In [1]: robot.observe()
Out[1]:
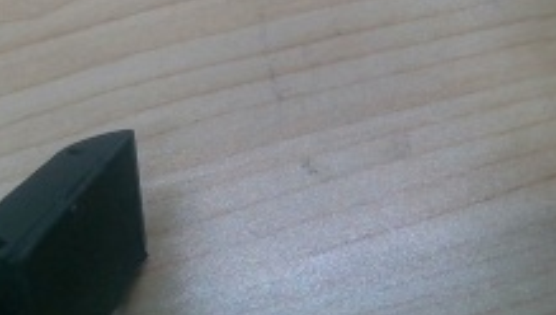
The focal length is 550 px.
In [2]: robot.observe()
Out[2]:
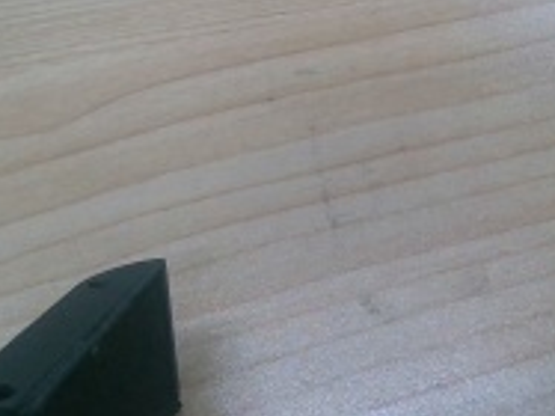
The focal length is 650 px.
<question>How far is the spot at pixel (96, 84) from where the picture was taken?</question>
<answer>14.5 centimetres</answer>
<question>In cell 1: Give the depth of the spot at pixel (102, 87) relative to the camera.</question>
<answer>12.5 centimetres</answer>
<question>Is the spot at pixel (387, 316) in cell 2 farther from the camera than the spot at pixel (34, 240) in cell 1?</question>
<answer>Yes</answer>
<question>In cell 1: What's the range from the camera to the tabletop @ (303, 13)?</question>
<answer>12.9 centimetres</answer>
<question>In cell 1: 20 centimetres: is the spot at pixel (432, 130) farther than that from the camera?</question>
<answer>No</answer>
